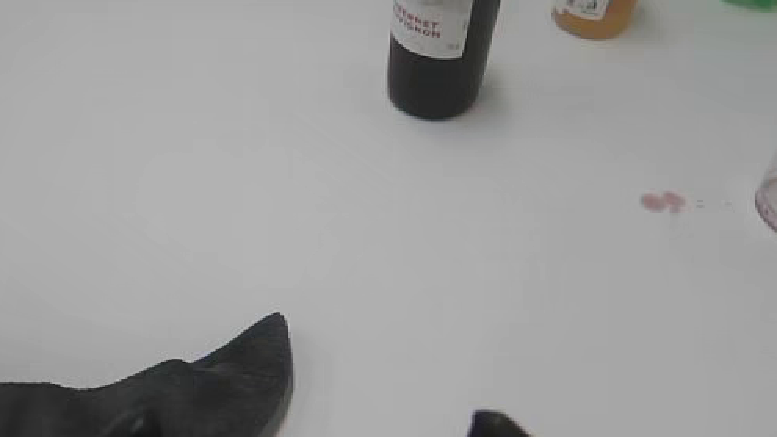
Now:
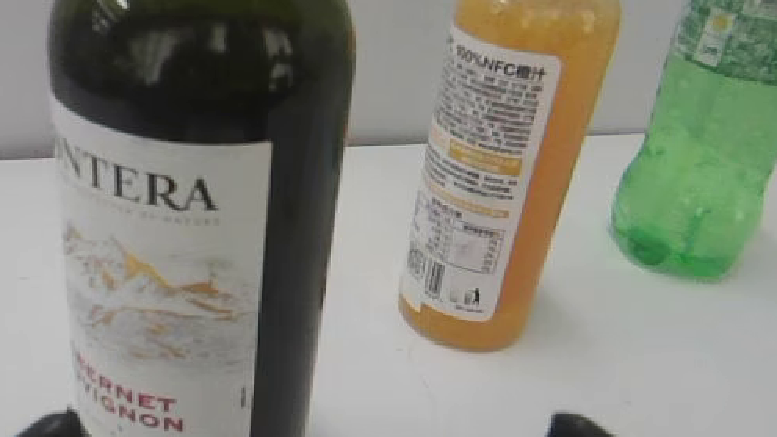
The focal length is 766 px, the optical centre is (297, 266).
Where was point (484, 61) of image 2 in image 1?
out of view
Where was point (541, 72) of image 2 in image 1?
out of view
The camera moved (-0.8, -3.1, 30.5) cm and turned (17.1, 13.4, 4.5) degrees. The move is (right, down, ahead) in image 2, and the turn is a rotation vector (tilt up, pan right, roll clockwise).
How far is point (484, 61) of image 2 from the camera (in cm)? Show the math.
Match in image 1: out of view, so can't triangulate
Depth ~ 26.5 cm
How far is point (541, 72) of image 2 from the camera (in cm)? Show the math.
Match in image 1: out of view, so can't triangulate
Depth ~ 25.8 cm
